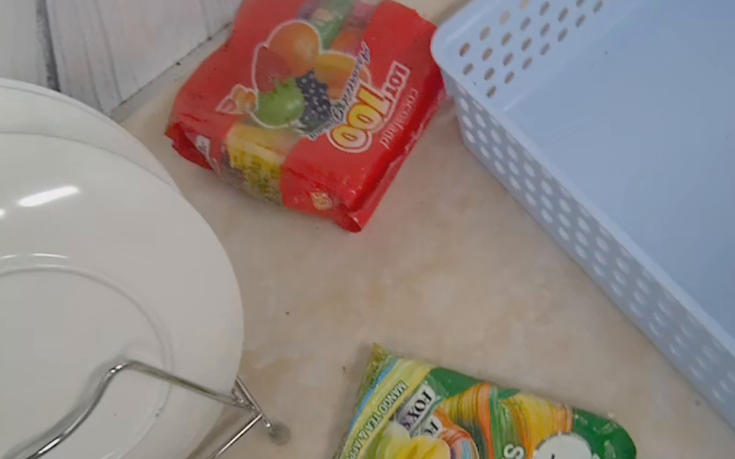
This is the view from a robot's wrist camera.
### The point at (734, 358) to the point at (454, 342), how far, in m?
About 0.148m

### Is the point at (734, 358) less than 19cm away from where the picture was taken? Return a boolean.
False

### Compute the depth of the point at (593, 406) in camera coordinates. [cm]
About 34.1cm

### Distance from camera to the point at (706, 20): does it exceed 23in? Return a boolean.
False

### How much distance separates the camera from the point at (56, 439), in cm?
About 26.5cm

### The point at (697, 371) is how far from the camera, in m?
About 0.316m

